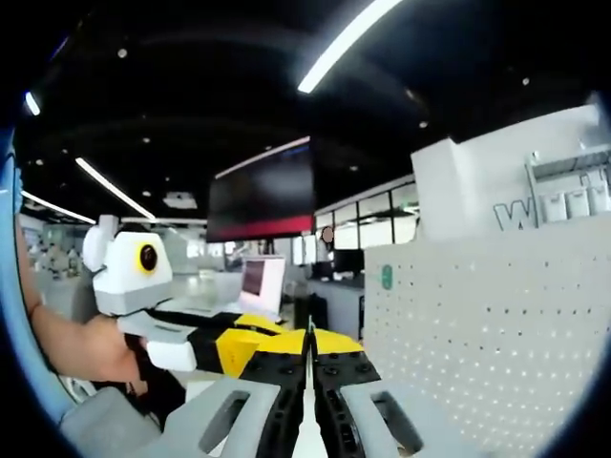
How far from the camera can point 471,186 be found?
6.387ft

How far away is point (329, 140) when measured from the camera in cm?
263.6

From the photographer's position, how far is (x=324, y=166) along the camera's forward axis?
11.190 feet

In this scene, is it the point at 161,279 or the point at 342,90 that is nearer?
the point at 161,279

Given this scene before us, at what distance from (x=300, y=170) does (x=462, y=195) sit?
2.303 metres

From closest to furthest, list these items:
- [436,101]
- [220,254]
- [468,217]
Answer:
[436,101], [468,217], [220,254]

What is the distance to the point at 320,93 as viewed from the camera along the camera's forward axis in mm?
1765

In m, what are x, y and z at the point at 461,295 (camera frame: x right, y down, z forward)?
(0.194, 0.075, 0.196)

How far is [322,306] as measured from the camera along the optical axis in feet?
8.138

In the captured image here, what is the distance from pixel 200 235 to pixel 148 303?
5.356m

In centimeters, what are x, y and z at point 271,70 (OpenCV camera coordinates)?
(-35.1, -157.0, 140.3)

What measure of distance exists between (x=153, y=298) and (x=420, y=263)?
1.063ft

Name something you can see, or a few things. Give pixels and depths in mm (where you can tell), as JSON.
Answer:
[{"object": "plate", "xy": [488, 314]}, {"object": "large dark screen", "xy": [262, 196], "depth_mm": 729}]

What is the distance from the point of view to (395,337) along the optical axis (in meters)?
0.290

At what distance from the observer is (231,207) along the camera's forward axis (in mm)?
814

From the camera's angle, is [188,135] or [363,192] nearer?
[188,135]

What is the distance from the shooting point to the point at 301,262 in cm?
506.5

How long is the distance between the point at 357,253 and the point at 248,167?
2472mm
